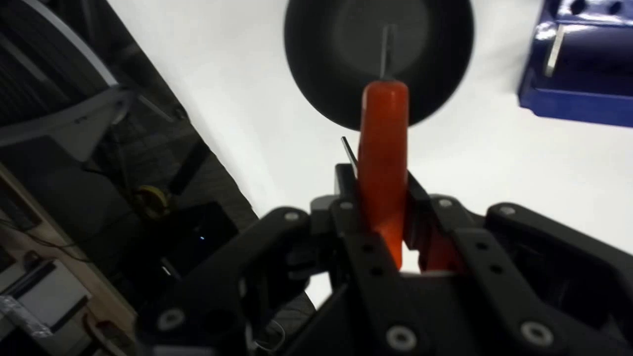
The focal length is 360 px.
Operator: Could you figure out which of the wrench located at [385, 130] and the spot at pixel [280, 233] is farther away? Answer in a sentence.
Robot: Of the wrench located at [385, 130] and the spot at pixel [280, 233], the one sitting further away is the wrench located at [385, 130].
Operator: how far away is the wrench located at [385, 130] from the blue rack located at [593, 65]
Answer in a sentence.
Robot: As the crow flies, the blue rack located at [593, 65] to the wrench located at [385, 130] is 313 millimetres.
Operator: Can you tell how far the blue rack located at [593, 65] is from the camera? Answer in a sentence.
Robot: The distance from the camera to the blue rack located at [593, 65] is 339 millimetres.
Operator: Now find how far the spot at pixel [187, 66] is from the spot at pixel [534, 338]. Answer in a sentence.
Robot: The 3D distance between the spot at pixel [534, 338] and the spot at pixel [187, 66] comes to 545 millimetres.
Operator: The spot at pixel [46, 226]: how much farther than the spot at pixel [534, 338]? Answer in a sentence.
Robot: The distance from the camera to the spot at pixel [46, 226] minus the distance to the spot at pixel [534, 338] comes out to 1142 millimetres.
